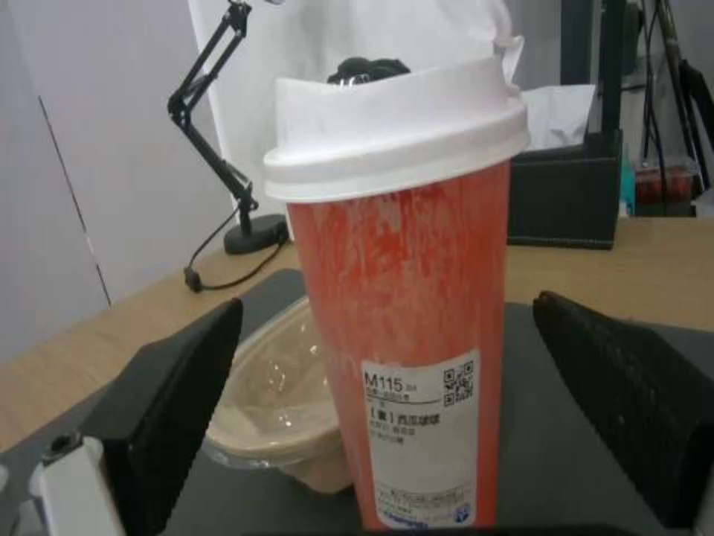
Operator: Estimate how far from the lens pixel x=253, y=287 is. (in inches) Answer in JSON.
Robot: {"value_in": 23.0}
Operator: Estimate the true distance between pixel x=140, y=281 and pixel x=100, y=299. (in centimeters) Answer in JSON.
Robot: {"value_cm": 10.6}
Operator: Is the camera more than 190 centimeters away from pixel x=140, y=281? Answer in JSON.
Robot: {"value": false}
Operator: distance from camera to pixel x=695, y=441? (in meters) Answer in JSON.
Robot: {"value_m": 0.069}
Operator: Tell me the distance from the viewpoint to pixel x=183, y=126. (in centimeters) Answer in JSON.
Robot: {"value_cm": 78.8}
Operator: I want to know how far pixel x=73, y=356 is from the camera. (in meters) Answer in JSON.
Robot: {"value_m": 0.509}
